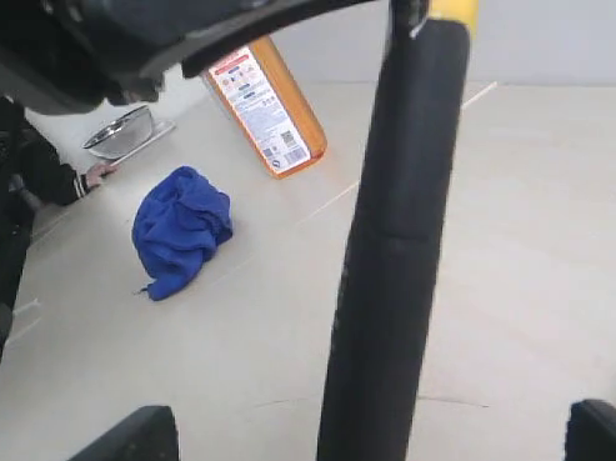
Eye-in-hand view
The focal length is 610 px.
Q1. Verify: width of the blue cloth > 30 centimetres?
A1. No.

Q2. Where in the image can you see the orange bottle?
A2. (270, 105)

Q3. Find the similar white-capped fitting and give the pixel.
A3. Not in frame.

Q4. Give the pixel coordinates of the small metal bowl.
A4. (123, 131)

